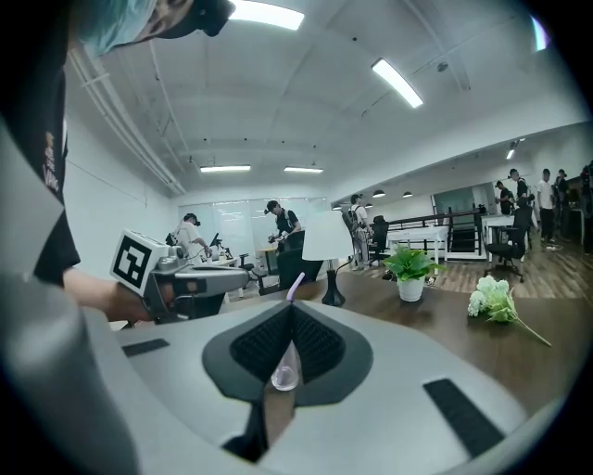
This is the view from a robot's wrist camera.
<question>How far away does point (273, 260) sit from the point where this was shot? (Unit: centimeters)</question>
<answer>413.1 centimeters</answer>
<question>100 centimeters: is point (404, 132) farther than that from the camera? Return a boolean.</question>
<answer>True</answer>
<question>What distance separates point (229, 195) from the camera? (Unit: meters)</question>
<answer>4.173 meters</answer>
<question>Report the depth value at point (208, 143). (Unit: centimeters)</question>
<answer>306.6 centimeters</answer>
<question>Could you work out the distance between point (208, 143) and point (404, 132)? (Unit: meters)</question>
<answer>5.071 meters</answer>
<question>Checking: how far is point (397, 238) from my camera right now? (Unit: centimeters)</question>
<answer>243.8 centimeters</answer>
